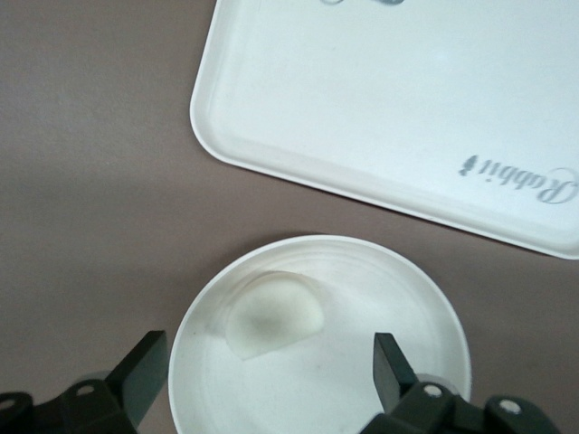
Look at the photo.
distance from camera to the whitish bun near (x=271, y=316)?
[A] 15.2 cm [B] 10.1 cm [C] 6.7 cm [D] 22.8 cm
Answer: D
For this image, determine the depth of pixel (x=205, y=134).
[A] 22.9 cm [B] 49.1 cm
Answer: A
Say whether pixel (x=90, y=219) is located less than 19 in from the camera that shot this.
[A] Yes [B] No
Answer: A
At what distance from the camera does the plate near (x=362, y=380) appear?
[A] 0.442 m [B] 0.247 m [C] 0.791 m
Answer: B
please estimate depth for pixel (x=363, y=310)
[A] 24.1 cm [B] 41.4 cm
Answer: A
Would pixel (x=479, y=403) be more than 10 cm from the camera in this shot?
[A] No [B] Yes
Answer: B
